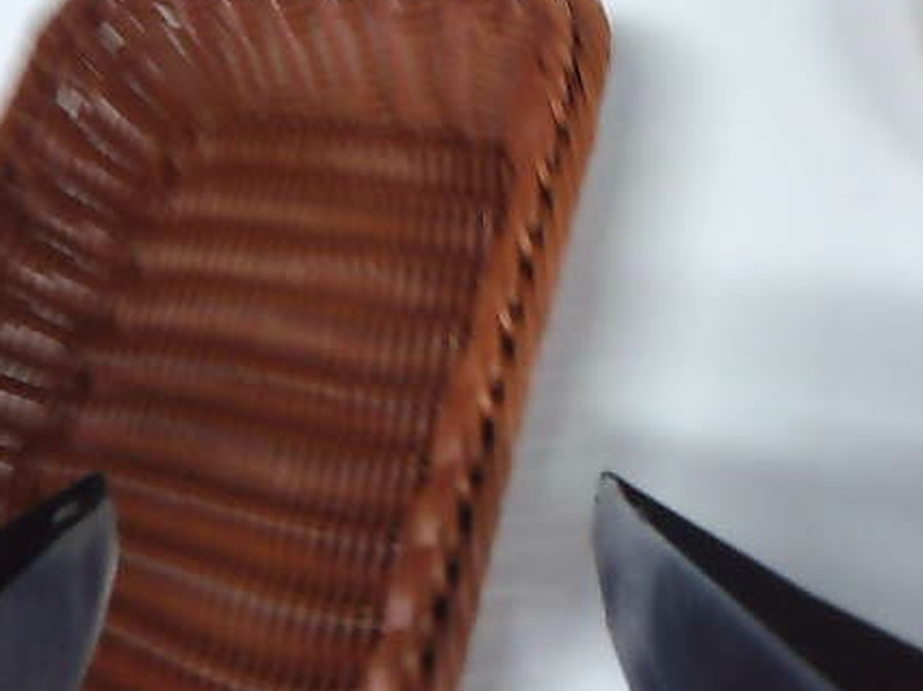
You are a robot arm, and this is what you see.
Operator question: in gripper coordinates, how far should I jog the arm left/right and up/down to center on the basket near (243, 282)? 3.8cm to the left, 4.1cm down.
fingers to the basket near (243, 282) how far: About 21.3cm.
